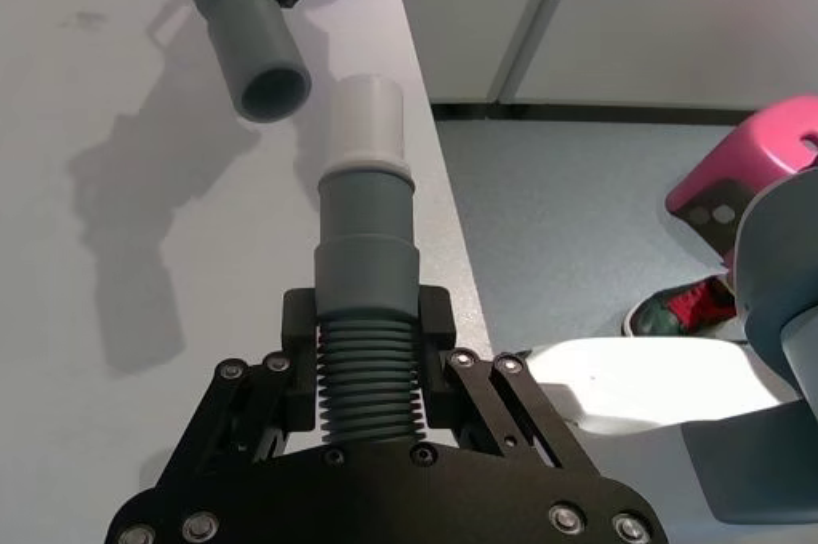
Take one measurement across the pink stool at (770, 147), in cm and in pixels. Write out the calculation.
Actual size ~ 40.1 cm
Edges: (697, 231), (817, 96)
Size in pixels = sqrt((817 - 697)**2 + (231 - 96)**2) = 181 px
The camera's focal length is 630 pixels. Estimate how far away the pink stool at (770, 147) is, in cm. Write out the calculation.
Distance = focal length * actual size / size in pixels = 630 * 40.1 / 181 = 139.6 cm
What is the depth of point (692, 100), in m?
1.643
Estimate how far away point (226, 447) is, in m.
0.140
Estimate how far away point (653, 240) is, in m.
1.477
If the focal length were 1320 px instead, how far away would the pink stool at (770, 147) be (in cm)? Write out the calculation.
Distance = focal length * actual size / size in pixels = 1320 * 40.1 / 181 = 292.4 cm
